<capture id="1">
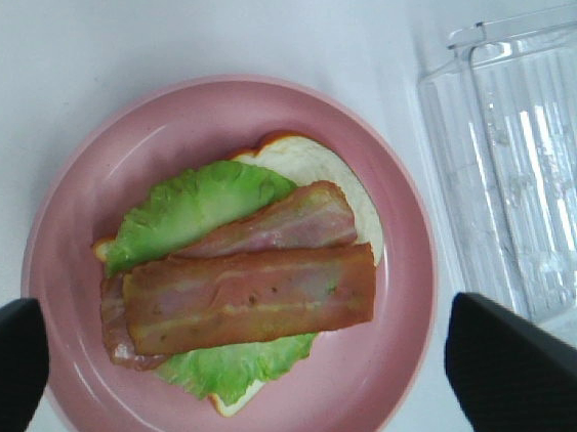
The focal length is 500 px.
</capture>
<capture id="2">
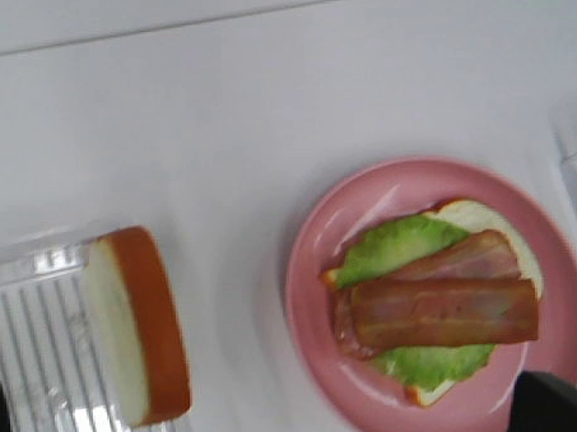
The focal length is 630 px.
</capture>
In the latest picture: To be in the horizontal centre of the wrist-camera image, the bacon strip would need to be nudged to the left.
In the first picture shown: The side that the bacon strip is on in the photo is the left.
